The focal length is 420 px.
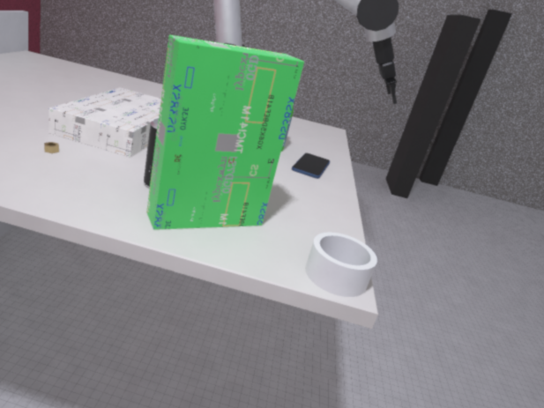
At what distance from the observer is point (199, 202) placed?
0.65 metres

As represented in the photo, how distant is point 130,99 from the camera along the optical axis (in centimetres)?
103.4

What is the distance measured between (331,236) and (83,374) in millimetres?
969

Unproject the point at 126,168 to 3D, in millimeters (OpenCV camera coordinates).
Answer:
(-286, -69, 805)

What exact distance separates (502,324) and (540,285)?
615 millimetres

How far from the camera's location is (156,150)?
0.62 m

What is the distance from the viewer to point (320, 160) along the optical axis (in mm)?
1096

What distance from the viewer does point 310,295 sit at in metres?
0.60

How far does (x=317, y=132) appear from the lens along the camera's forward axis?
4.511ft

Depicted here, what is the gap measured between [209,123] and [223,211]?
0.511 ft

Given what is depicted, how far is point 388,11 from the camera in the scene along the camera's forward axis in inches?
42.44

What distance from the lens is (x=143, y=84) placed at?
4.714ft

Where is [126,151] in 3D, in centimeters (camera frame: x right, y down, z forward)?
(-30.3, -11.0, 85.2)

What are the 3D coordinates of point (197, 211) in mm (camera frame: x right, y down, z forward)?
(-118, 11, 657)

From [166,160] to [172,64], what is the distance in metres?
0.13

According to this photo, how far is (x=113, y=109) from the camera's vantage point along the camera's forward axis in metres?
0.93

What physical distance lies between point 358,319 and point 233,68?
38.8 centimetres
